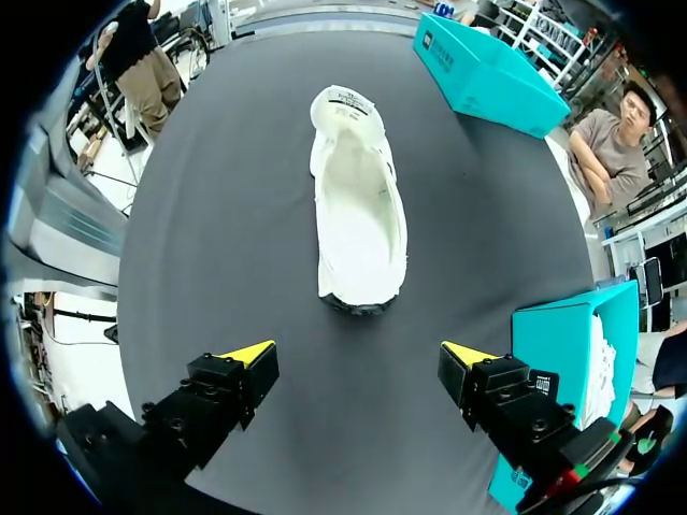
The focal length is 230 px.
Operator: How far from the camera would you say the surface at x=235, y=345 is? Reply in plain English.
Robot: The z-distance from the camera to the surface at x=235, y=345 is 244 mm.
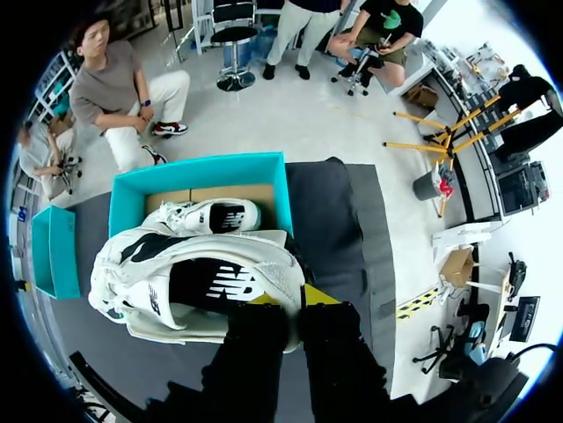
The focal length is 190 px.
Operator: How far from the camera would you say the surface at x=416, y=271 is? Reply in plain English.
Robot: The z-distance from the camera to the surface at x=416, y=271 is 1361 mm.
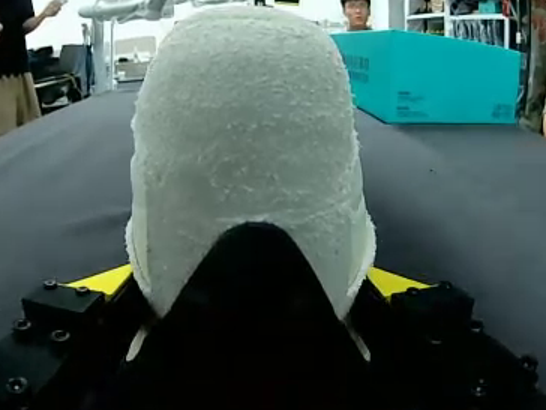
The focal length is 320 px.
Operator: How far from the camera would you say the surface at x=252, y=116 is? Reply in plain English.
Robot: The z-distance from the camera to the surface at x=252, y=116 is 63 mm.
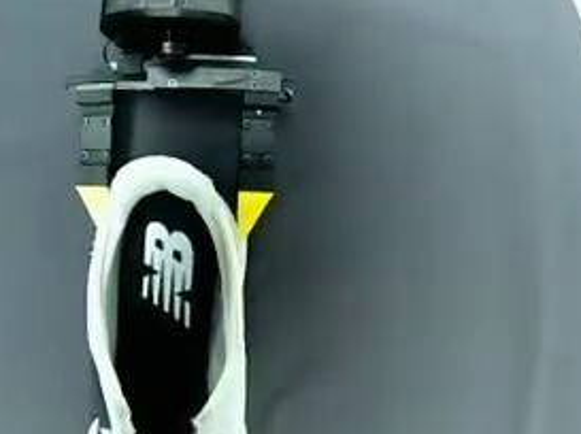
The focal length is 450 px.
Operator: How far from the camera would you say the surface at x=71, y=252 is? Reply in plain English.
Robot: The z-distance from the camera to the surface at x=71, y=252 is 281 mm.
